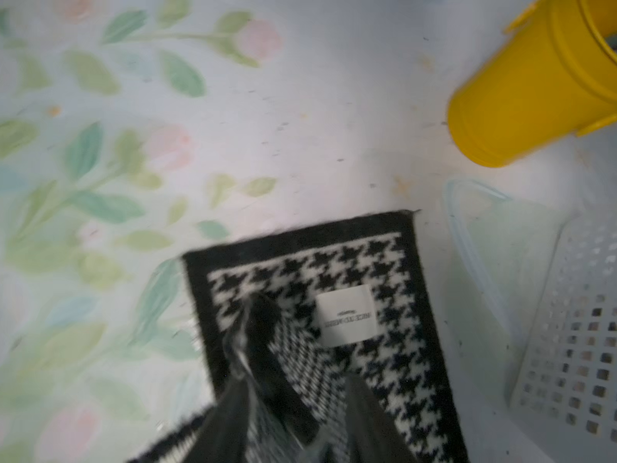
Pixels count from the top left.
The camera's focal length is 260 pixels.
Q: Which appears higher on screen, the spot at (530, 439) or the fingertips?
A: the fingertips
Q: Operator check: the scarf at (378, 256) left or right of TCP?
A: right
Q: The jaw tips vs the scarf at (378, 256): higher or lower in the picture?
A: lower
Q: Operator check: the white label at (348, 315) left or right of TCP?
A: right
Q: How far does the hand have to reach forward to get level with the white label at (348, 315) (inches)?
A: 4 inches
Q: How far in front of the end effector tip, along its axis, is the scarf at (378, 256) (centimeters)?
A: 14 centimeters
